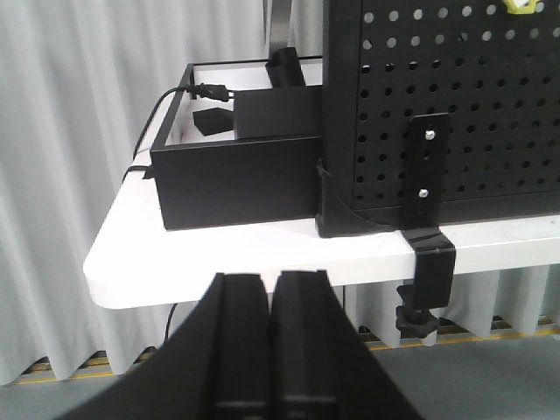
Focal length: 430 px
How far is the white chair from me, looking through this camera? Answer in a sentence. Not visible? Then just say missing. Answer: missing
Do you see a clamp anywhere? Return a boolean. Answer: True
